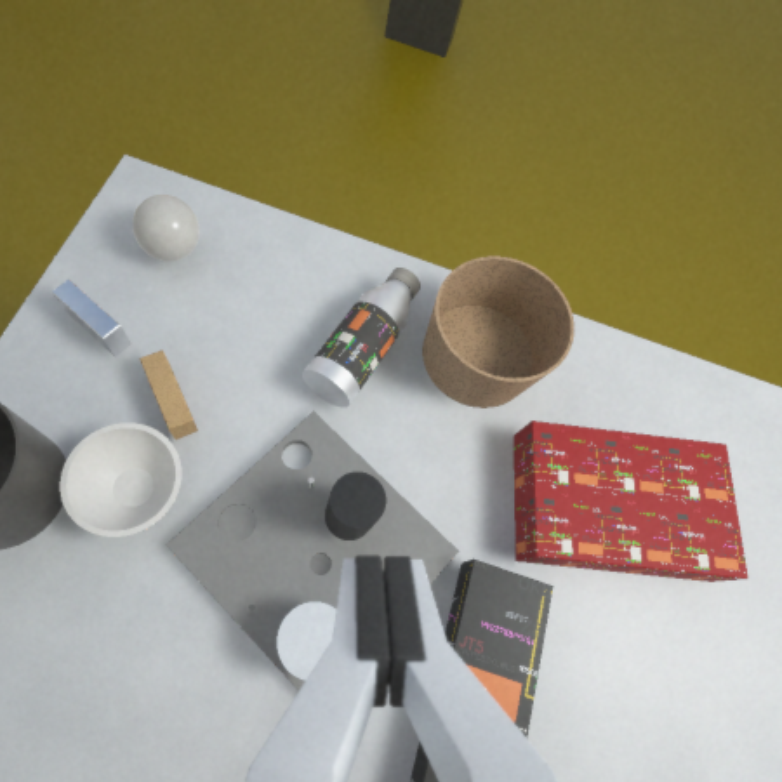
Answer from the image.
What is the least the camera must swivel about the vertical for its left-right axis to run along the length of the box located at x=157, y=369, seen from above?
62°

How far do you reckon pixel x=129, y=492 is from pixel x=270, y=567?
12.7 centimeters

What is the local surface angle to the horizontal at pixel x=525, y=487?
89°

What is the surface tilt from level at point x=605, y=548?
0°

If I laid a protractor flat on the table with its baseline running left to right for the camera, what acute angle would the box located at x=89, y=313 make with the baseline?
39°

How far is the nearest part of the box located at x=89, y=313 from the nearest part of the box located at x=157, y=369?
3.0 centimeters

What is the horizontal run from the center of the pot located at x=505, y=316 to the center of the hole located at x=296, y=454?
19.3 centimeters

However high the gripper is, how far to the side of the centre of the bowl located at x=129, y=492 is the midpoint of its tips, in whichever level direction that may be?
17.4 centimeters

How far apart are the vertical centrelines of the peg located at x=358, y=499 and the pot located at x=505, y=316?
19.4 centimeters

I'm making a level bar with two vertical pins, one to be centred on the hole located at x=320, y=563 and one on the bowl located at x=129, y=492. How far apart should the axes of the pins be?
16.0 centimeters

